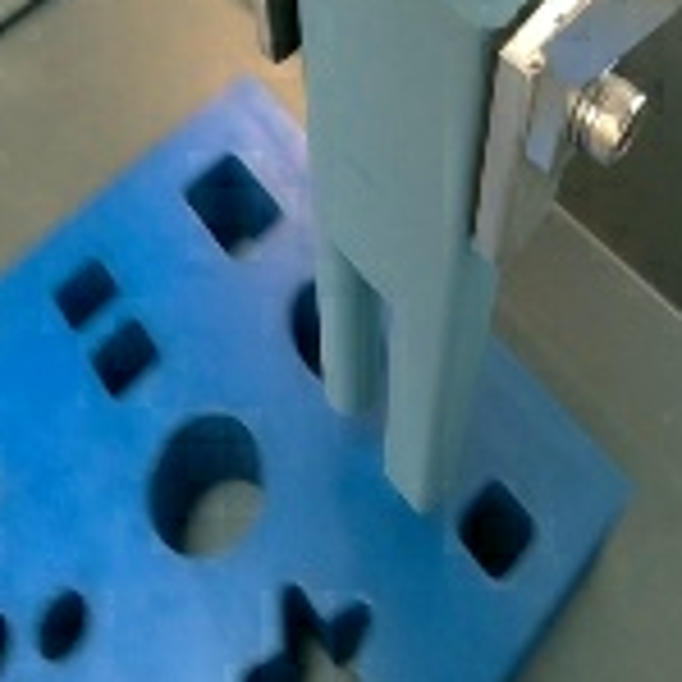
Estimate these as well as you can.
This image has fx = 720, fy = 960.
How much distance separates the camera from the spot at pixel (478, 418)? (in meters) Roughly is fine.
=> 0.27 m
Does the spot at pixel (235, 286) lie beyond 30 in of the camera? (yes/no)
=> no
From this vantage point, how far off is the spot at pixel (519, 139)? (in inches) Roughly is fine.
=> 4 in
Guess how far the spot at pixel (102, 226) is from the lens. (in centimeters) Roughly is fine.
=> 32 cm
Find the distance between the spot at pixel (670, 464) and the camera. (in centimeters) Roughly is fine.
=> 31 cm
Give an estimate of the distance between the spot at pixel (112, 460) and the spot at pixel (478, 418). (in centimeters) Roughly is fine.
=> 14 cm
